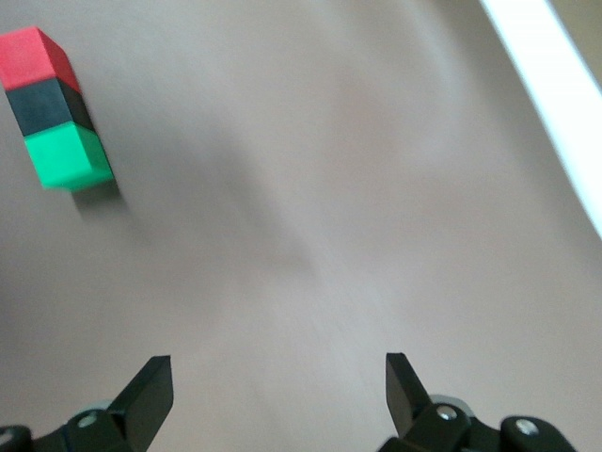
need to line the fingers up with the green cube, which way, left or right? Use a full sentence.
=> To grasp the green cube, the jaws have to slide left.
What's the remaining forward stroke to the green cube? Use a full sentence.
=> Along the gripper's pointing direction, the green cube lies ahead of the fingertips by 0.083 metres.
